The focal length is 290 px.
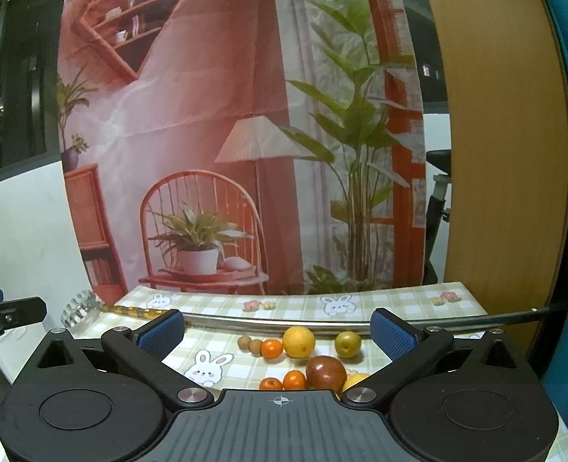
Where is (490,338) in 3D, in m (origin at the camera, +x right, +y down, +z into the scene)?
(0.069, 0.035, 0.072)

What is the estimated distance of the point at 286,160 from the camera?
2.793 feet

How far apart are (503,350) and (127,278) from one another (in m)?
1.203

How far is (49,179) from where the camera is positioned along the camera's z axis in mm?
1170

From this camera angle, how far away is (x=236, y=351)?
0.540 meters

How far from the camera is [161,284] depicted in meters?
1.017

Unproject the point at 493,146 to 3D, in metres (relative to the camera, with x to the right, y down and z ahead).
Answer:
(0.492, -0.204, 0.524)

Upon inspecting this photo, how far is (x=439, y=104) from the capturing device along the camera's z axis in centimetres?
125.9

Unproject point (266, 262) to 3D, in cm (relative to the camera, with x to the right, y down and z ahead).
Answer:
(-5.8, 10.6, 96.3)

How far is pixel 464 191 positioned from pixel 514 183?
0.532ft

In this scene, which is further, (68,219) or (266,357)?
(68,219)

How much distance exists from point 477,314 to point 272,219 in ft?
2.150

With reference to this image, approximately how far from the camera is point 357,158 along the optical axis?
84.1 cm

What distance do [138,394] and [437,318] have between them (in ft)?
2.144

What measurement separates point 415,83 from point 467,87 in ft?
0.810

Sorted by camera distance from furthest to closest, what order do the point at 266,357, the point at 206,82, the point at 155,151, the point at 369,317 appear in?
the point at 155,151
the point at 206,82
the point at 369,317
the point at 266,357

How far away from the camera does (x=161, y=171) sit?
0.889 m

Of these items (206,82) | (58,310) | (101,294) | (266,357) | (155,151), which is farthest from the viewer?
(58,310)

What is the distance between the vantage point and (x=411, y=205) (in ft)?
2.877

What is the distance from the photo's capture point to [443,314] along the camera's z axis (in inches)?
22.34

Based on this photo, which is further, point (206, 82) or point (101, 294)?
point (101, 294)

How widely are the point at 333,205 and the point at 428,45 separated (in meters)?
1.018
